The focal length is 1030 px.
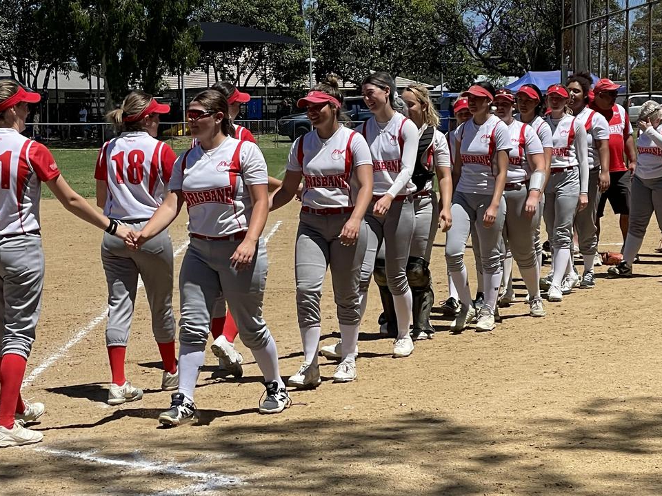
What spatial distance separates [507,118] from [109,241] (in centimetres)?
370

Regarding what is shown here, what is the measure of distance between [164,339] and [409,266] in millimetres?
2269

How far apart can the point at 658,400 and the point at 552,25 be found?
49.1m

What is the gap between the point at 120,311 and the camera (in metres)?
6.53

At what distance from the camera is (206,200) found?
572 centimetres

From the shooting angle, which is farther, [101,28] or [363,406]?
[101,28]

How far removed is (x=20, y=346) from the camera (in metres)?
5.57

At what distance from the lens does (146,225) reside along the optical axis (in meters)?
5.99

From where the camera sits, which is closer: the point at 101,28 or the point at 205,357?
the point at 205,357

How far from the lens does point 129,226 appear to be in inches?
250

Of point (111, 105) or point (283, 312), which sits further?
point (111, 105)

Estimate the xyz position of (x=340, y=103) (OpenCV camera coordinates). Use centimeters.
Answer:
(6, -91, 649)

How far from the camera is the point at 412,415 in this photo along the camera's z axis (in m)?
5.91

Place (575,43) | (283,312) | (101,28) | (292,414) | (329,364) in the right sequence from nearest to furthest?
(292,414) < (329,364) < (283,312) < (575,43) < (101,28)

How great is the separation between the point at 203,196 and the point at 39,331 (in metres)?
3.70

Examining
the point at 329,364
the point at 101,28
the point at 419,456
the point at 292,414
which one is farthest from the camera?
the point at 101,28

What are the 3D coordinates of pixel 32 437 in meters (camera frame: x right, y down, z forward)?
(-1.62, 1.03, 5.57)

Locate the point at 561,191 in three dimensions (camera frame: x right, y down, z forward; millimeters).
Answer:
(2175, -530, 9707)

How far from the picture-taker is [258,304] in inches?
231

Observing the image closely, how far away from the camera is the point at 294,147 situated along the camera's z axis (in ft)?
21.3

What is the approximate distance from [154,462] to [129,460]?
138 mm

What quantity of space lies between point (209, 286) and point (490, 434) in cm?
176

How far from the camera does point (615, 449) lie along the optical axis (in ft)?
16.7
